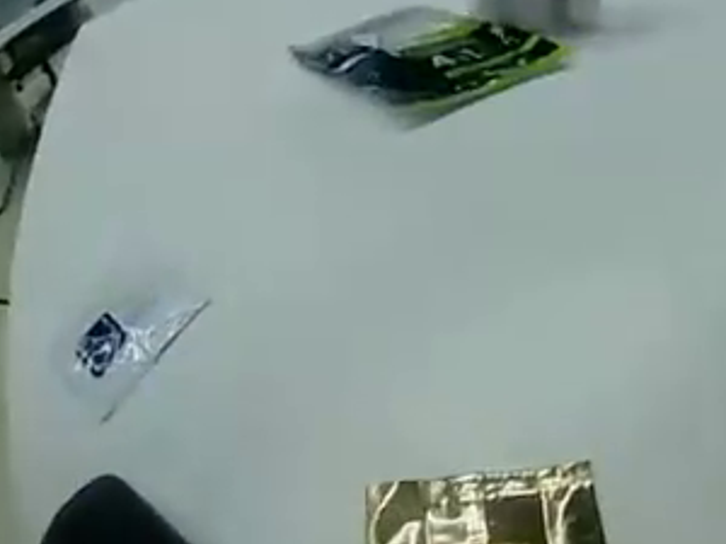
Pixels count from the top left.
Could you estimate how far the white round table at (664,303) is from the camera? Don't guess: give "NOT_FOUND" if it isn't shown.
147 millimeters

